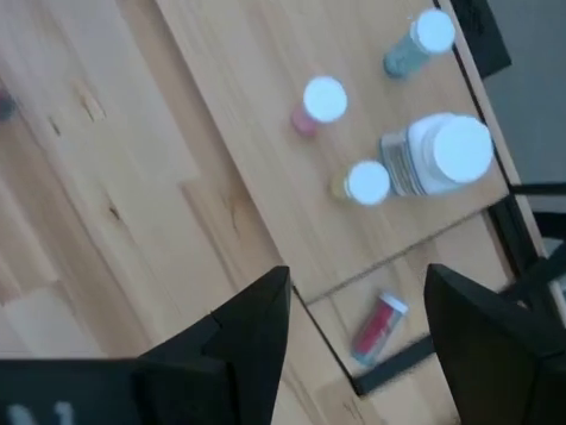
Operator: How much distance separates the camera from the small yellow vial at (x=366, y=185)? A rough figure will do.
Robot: 23 cm.
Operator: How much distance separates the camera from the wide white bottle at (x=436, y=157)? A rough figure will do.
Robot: 22 cm.
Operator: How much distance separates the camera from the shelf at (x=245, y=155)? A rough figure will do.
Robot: 28 cm.
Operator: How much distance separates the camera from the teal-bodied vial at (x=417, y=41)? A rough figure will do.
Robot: 24 cm.
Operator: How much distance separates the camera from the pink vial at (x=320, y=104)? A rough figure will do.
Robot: 23 cm.
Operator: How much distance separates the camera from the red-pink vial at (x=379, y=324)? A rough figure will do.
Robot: 34 cm.
